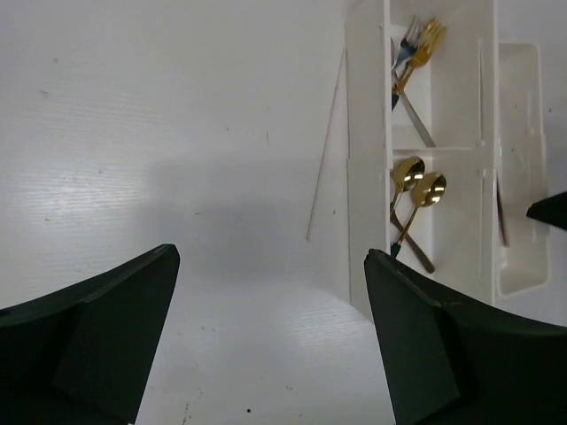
### What's the spatial distance between the surface at (509, 300) and the surface at (485, 382)?
566 mm

### What depth does the camera see the surface at (334, 283) at?
424 mm

### Estimate how far from the lens the surface at (97, 42) is.
324 mm

### Work out how far the surface at (51, 305) is from the surface at (469, 221).
432 mm

